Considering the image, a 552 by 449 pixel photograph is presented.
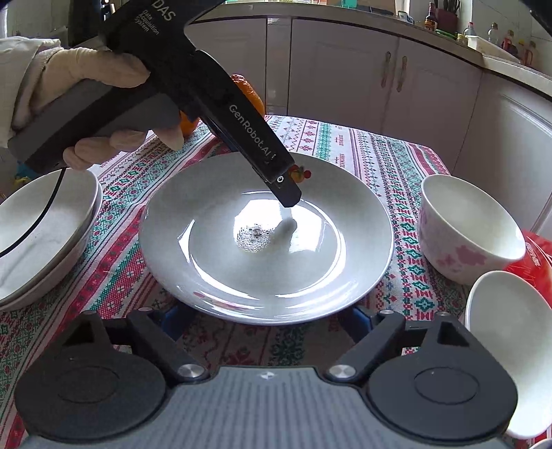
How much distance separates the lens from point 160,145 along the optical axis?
337 millimetres

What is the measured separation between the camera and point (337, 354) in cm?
13.8

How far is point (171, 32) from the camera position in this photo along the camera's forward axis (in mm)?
97

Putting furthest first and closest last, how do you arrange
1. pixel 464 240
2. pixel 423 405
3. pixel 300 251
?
pixel 300 251
pixel 464 240
pixel 423 405

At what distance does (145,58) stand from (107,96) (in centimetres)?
3.7

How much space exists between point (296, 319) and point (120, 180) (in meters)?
0.27

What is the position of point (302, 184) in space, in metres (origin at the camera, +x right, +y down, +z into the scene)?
(0.033, -0.050, 0.241)

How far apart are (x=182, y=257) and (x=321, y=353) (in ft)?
0.37

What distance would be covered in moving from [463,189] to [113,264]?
0.32 metres

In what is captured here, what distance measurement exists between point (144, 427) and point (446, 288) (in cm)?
21.7

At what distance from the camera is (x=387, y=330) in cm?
7.6

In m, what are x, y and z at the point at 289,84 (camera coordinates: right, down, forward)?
(0.083, -0.569, 0.837)

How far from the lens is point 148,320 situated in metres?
0.08

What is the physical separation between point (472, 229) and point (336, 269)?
155mm

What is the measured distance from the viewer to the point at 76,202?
0.21 meters

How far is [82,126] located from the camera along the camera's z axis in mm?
126

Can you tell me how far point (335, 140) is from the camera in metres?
0.36

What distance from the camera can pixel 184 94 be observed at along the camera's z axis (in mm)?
124

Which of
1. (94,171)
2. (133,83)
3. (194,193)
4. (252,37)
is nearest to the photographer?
(133,83)

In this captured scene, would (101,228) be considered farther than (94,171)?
No

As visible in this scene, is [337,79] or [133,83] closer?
[133,83]

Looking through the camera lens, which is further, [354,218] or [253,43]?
[253,43]

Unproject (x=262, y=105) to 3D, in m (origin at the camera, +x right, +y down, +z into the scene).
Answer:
(-0.007, -0.175, 0.311)
